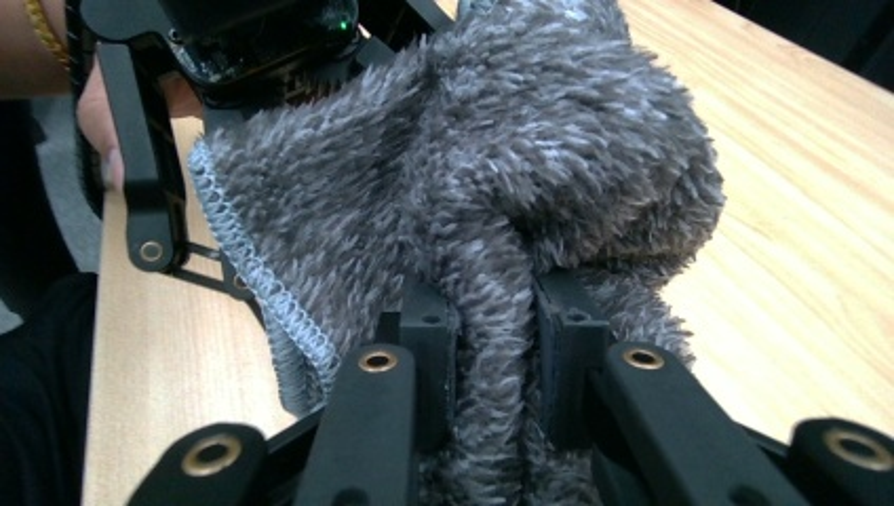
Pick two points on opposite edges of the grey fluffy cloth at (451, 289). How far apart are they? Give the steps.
True size ≈ 10.1 cm
Endpoints: (278, 375), (715, 159)
Size in the image = √((715 − 278)² + (375 − 159)²) = 487 px
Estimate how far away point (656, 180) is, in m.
0.083
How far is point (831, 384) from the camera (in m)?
0.210
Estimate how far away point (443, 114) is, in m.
0.088
